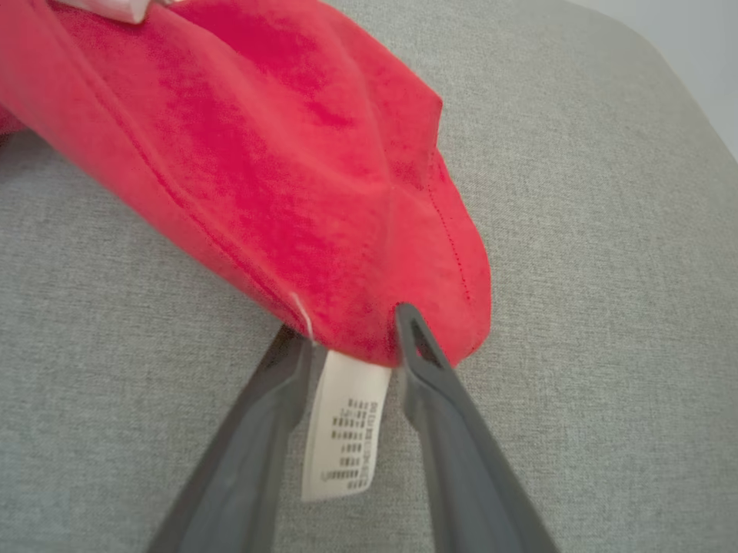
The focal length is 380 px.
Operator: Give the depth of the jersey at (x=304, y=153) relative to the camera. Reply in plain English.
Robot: About 13.4 cm.
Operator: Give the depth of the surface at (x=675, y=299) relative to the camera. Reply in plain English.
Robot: About 18.0 cm.
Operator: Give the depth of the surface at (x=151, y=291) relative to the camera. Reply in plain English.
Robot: About 13.6 cm.
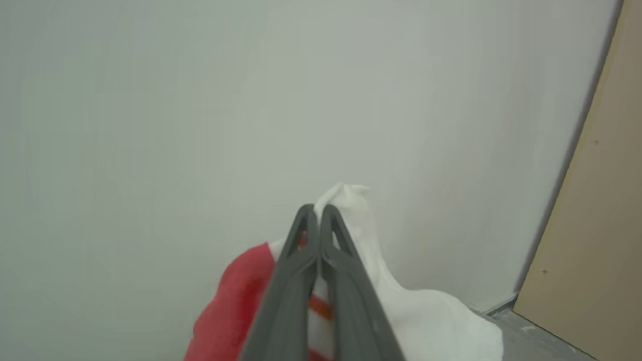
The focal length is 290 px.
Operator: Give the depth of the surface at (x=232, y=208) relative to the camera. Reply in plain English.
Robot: About 38.9 cm.
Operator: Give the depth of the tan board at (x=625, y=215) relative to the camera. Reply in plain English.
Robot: About 78.6 cm.
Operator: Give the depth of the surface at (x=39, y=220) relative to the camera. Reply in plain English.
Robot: About 26.8 cm.
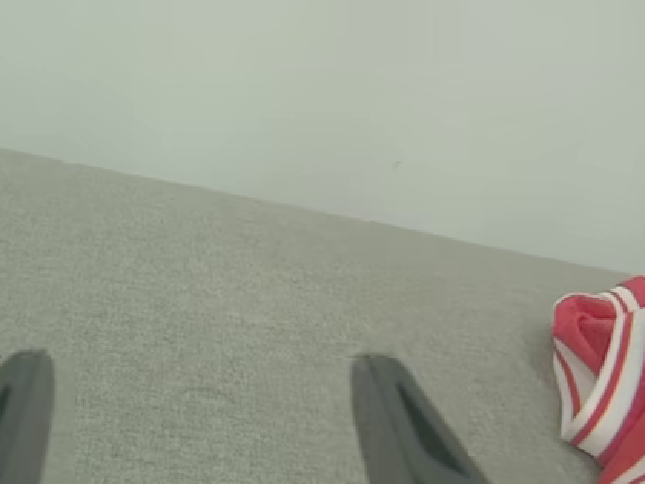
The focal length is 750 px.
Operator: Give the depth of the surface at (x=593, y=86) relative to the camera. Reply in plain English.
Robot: About 72.6 cm.
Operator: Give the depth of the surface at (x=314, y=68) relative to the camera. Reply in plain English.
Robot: About 66.7 cm.
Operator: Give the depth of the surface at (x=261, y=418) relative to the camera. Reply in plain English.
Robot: About 28.2 cm.
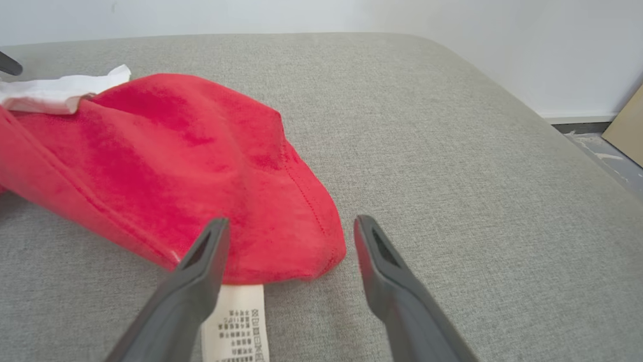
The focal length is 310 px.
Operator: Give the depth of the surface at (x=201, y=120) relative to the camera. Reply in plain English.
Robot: About 17.9 cm.
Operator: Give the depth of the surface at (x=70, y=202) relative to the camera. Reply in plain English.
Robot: About 13.2 cm.
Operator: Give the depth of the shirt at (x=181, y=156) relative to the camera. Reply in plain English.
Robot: About 16.8 cm.
